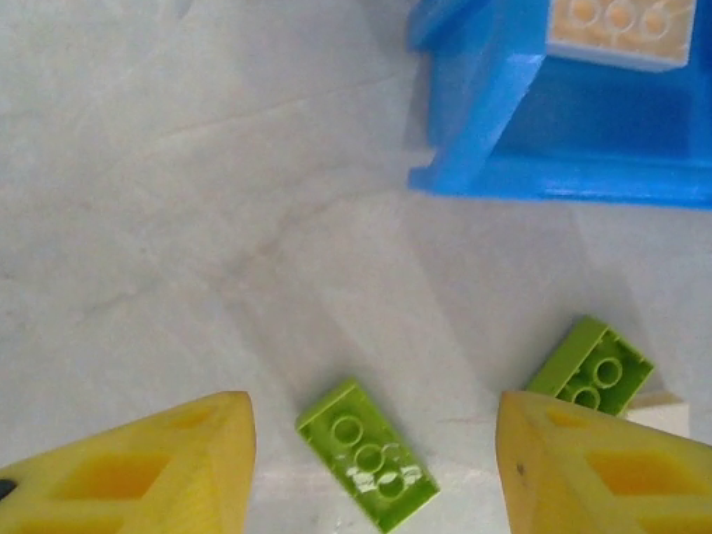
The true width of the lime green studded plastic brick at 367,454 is 31 mm.
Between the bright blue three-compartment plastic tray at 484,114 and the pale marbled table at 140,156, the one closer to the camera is the bright blue three-compartment plastic tray.
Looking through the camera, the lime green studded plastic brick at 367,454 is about 232 mm away.
